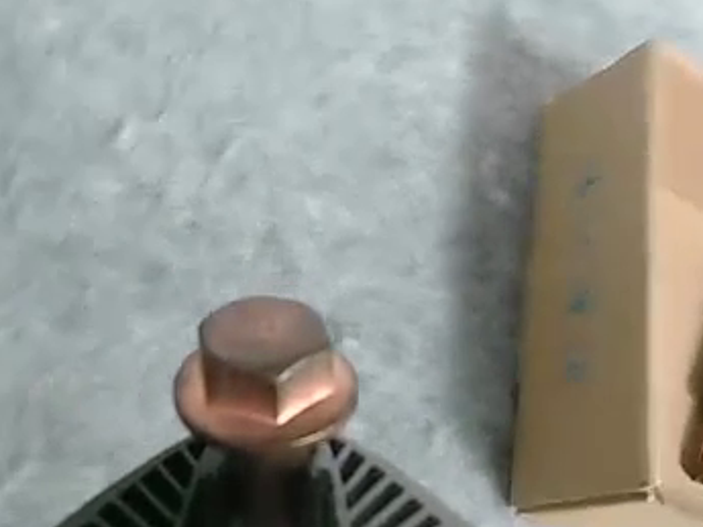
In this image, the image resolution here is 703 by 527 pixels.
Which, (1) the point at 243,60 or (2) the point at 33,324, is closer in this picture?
(2) the point at 33,324

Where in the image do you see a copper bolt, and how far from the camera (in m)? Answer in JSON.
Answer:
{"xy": [267, 377], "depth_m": 0.103}

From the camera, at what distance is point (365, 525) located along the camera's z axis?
10.1 cm

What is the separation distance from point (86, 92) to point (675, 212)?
24.3cm

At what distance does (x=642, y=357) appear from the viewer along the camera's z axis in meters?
0.26

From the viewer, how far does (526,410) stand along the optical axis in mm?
288

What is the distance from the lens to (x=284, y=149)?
273mm

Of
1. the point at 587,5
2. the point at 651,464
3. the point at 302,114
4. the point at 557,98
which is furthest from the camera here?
the point at 587,5

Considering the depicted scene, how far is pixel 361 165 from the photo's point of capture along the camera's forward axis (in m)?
0.29

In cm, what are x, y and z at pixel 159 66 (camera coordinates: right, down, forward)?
(-5.3, -5.5, 25.6)

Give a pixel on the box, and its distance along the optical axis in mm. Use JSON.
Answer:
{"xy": [585, 300], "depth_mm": 286}

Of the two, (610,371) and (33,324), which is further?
(610,371)

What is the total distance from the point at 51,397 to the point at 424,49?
0.601ft

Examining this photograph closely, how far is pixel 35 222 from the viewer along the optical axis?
0.22m

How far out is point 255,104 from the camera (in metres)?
0.27

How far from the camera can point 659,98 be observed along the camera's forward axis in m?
0.30

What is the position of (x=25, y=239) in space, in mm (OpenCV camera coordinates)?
(-78, -6, 216)

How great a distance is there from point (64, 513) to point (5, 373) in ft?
0.11

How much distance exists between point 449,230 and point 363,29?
2.85 inches
